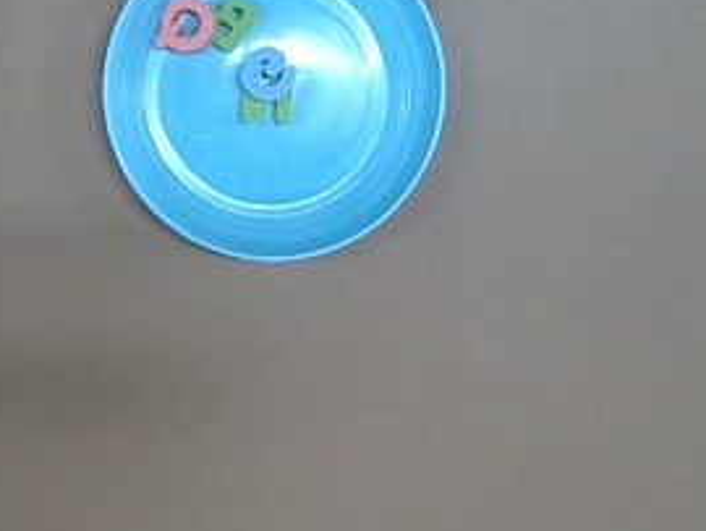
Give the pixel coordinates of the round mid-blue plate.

<349, 147>

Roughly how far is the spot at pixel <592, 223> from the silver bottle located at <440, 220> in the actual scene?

I can't find the silver bottle in this picture.

